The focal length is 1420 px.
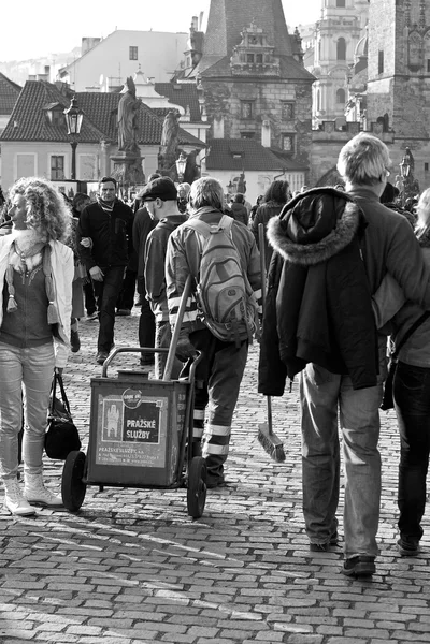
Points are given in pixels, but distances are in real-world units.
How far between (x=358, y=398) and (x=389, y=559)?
0.84m

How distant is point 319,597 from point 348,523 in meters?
0.53

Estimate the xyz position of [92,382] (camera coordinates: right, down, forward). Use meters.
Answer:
(-0.64, 0.32, 7.40)

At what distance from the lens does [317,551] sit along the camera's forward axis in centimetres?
693

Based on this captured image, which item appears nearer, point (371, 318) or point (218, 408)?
point (371, 318)

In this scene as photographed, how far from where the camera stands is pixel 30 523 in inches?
294

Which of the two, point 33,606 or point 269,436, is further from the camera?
point 269,436

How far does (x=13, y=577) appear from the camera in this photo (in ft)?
21.0

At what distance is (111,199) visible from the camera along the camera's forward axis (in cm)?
1472

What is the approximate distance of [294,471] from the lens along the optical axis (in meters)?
8.89

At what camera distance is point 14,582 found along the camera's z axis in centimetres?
632

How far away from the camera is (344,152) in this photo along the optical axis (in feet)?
22.1

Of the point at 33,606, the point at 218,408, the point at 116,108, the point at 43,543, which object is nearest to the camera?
the point at 33,606

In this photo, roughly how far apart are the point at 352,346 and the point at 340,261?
39 cm

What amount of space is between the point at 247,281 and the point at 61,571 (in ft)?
8.58

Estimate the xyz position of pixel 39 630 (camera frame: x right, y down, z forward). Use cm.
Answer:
(-70, 123, 564)

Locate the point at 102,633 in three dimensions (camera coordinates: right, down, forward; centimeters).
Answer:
(-45, 124, 561)

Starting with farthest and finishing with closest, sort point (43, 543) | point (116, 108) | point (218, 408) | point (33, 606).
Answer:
point (116, 108)
point (218, 408)
point (43, 543)
point (33, 606)

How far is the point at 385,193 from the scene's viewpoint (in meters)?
10.4

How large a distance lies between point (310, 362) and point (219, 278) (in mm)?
1659

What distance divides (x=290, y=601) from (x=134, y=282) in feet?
43.7

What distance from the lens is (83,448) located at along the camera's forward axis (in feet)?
31.6

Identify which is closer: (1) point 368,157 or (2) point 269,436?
(1) point 368,157
